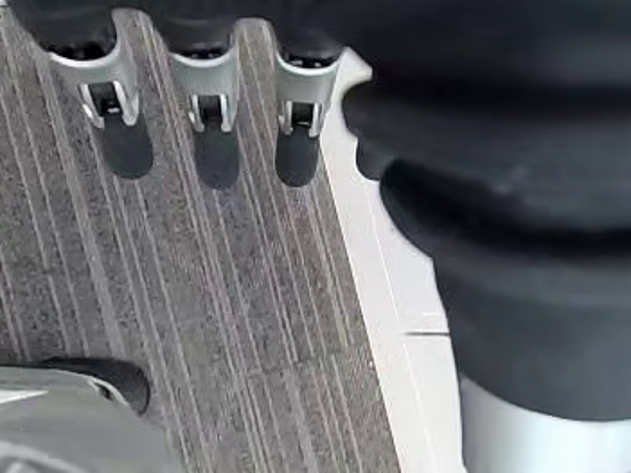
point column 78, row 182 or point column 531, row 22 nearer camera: point column 531, row 22
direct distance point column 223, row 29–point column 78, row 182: 47.0 cm
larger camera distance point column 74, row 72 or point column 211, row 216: point column 211, row 216
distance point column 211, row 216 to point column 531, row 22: 54.9 cm
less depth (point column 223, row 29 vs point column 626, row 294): point column 626, row 294
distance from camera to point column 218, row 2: 9.1 cm
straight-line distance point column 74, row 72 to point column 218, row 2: 5.9 cm
